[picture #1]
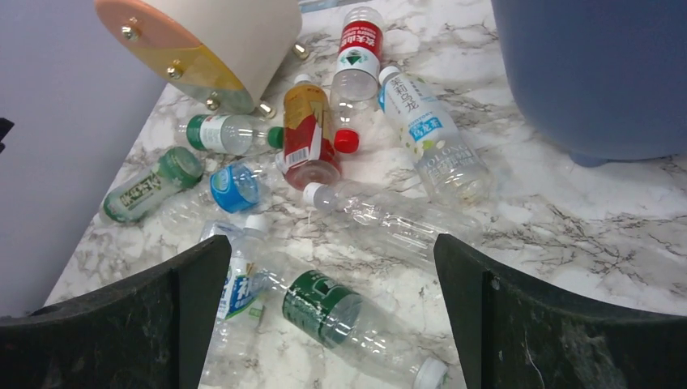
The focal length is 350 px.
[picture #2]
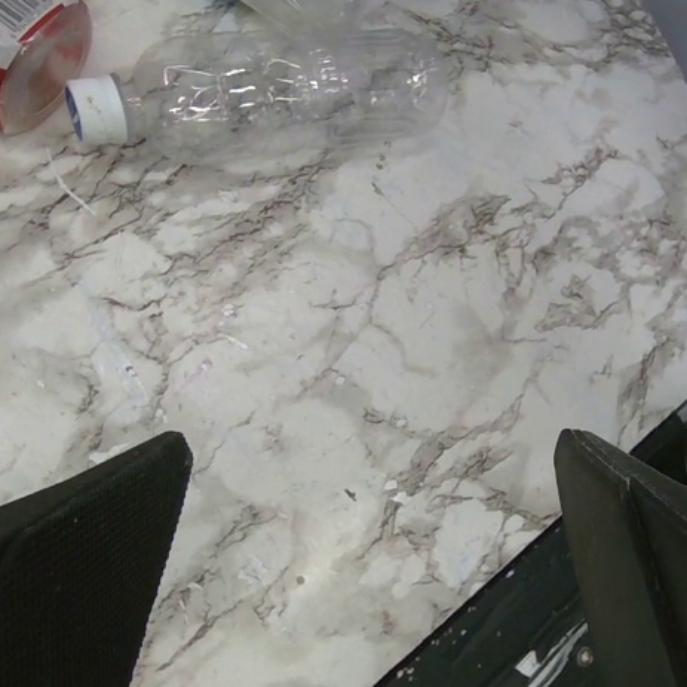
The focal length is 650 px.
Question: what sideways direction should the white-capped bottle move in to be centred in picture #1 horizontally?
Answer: left

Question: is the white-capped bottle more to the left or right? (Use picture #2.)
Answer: left

